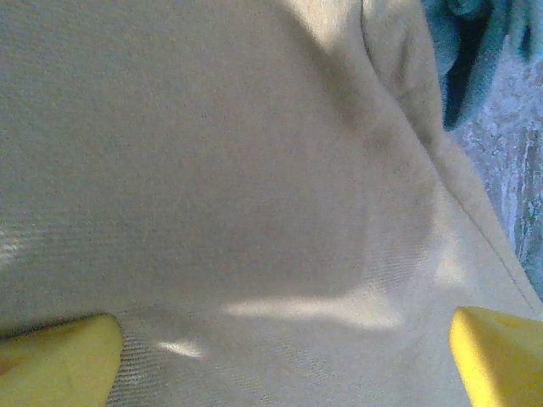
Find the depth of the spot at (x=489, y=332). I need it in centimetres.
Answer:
Approx. 7.6 centimetres
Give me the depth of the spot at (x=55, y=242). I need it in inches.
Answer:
Approx. 3.2 inches
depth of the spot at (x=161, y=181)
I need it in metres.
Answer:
Approx. 0.095 metres
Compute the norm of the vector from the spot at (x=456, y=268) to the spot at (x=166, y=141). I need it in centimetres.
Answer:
Approx. 18.1 centimetres
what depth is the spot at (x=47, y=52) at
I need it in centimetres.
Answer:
Approx. 7.6 centimetres
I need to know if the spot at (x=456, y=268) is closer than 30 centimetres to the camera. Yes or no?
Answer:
Yes
